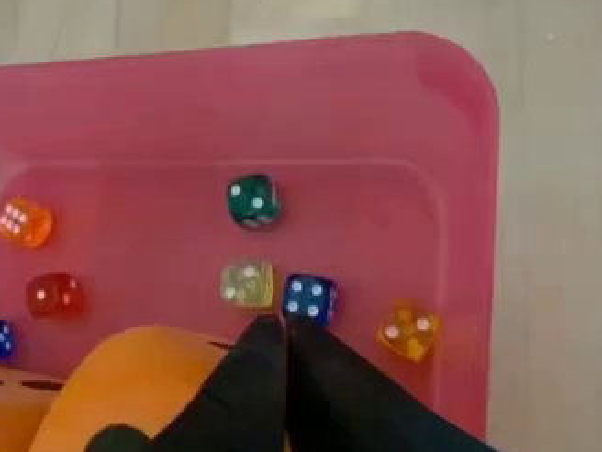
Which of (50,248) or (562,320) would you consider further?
(50,248)

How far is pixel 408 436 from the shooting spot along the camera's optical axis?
0.065m

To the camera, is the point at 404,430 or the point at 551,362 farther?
the point at 551,362

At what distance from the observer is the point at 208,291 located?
0.215 metres

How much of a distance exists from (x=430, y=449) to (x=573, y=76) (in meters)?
0.166

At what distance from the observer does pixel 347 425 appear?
0.222 feet

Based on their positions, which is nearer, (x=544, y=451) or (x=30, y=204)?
(x=544, y=451)

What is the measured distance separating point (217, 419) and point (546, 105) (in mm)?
167

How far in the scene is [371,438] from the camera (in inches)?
2.54

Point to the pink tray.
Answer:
(434,122)

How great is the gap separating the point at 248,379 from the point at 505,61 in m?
0.160

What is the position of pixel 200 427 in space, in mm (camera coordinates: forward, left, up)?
(64, 11, -22)

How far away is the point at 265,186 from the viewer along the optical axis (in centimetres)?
21.2

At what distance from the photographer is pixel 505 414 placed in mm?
185

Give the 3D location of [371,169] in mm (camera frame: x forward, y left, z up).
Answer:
(211, -23, 19)

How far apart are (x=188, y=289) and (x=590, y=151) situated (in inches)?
5.44

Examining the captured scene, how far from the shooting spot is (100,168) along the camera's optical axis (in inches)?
9.16

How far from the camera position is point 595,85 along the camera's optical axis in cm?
19.5
